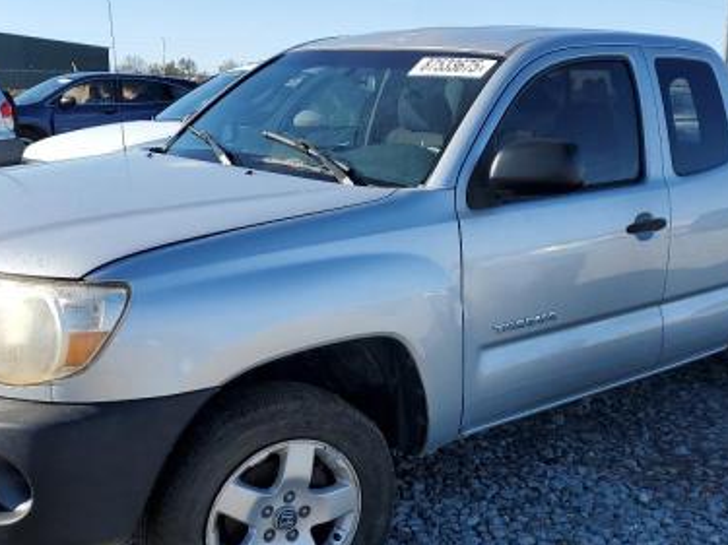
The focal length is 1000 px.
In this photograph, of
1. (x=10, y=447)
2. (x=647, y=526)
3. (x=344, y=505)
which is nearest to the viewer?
(x=10, y=447)

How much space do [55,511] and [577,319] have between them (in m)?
2.01

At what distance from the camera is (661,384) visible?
17.6 feet

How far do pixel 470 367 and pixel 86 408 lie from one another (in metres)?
1.33

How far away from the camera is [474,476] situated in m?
4.10

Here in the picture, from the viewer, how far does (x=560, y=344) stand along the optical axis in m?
3.65

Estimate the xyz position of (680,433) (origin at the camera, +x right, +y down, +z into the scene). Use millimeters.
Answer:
(1504, 766, 4648)

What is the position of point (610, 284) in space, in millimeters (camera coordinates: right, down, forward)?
(948, 45, 3787)

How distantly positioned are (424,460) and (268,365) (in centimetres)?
148

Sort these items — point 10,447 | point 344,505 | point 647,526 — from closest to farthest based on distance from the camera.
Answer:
1. point 10,447
2. point 344,505
3. point 647,526

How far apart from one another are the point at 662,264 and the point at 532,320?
2.64 feet

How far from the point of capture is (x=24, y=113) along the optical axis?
13.6 metres

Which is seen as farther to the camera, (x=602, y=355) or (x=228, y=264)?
(x=602, y=355)

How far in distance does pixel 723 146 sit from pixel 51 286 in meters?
3.06

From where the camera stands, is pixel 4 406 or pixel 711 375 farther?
pixel 711 375

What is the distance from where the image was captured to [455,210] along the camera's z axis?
3.27 metres

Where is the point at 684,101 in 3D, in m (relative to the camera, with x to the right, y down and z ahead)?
(1.39, -0.74, 4.28)

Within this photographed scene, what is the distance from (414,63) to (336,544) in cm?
184

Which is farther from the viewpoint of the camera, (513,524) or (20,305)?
(513,524)

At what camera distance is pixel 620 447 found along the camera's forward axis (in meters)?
4.44

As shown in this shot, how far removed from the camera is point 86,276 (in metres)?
2.59

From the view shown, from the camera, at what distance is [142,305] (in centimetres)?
259

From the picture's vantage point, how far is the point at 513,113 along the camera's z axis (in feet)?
11.8
